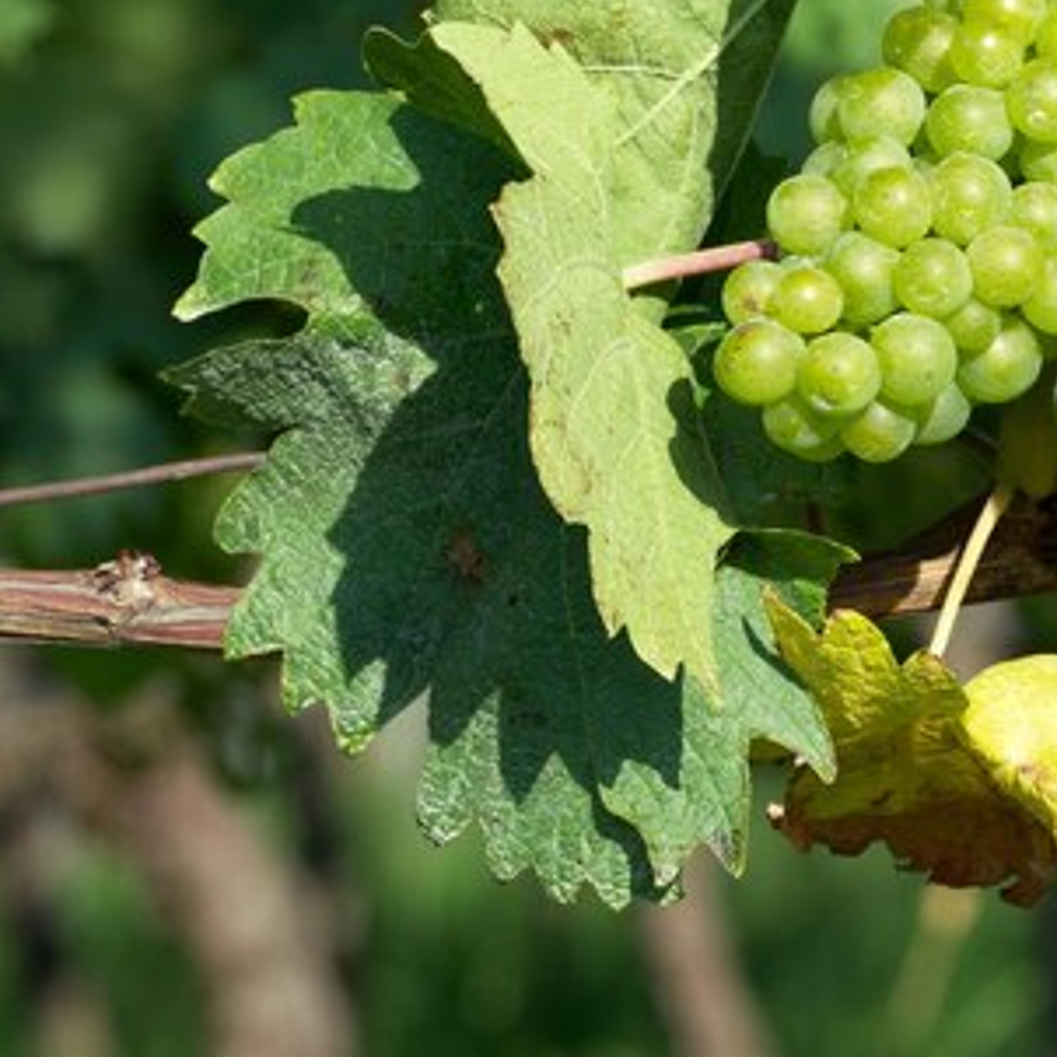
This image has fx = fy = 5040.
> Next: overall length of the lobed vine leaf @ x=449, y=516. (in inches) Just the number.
5.8
